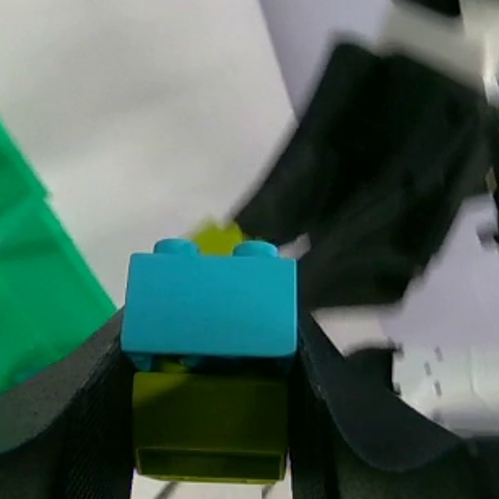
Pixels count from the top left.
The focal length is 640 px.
Does the light blue lego at pixel [212, 312] measure less than 0.4 inches from side to side?
A. Yes B. No
=> B
Tell me the distance from the viewpoint to the light blue lego at pixel [212, 312].
A. 7 inches B. 5 inches C. 3 inches D. 10 inches
=> B
